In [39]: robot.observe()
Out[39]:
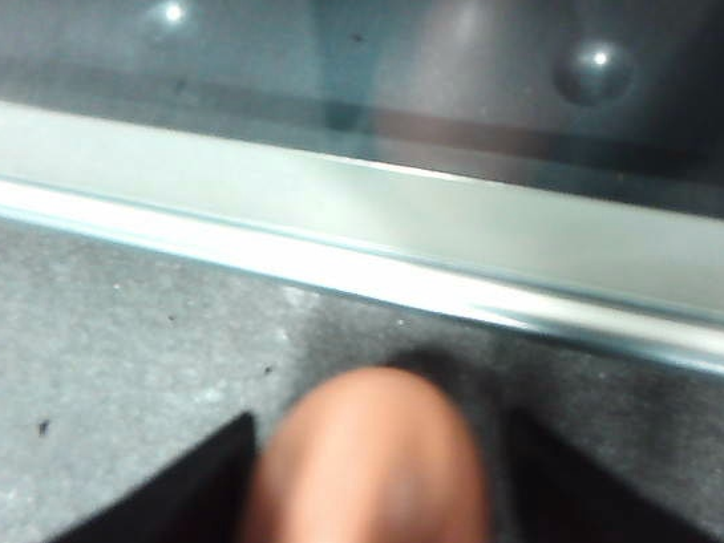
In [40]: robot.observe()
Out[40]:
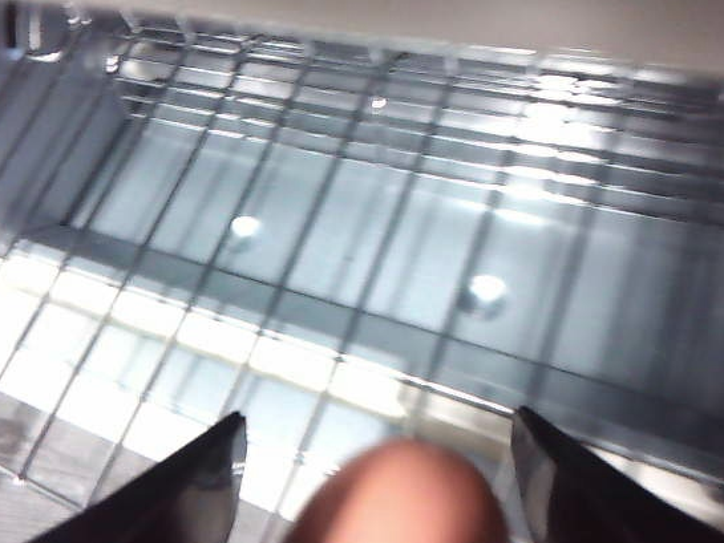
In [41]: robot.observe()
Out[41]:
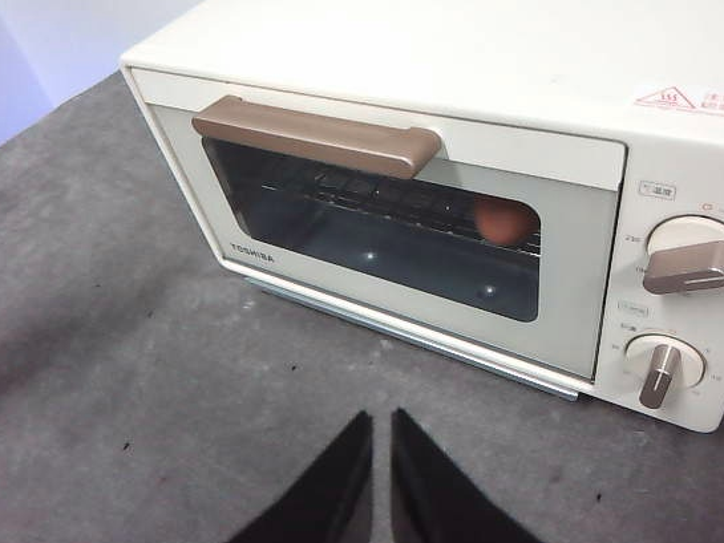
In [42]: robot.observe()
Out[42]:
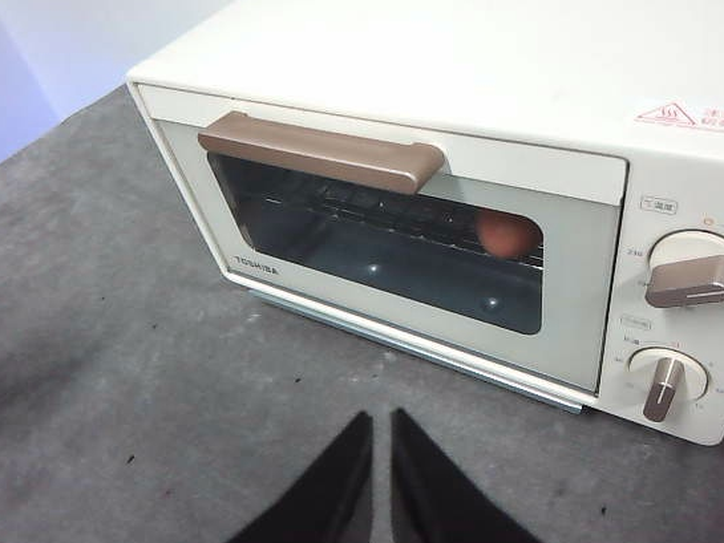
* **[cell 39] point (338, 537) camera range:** 8.0 centimetres
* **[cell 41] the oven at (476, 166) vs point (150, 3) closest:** The oven at (476, 166)
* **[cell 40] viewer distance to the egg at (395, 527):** 10.5 centimetres
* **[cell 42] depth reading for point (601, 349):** 30.7 centimetres
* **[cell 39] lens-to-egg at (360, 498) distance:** 8.3 centimetres
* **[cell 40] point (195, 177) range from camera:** 26.3 centimetres
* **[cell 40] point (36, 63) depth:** 24.6 centimetres
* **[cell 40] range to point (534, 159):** 22.4 centimetres
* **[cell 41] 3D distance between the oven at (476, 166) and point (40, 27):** 128.5 centimetres
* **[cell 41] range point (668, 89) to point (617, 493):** 21.3 centimetres
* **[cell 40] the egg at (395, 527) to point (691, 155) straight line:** 17.6 centimetres
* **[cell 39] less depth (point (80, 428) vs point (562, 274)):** Point (562, 274)
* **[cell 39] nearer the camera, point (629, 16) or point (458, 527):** Point (458, 527)
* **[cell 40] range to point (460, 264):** 21.6 centimetres
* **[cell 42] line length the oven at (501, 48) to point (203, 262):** 34.1 centimetres
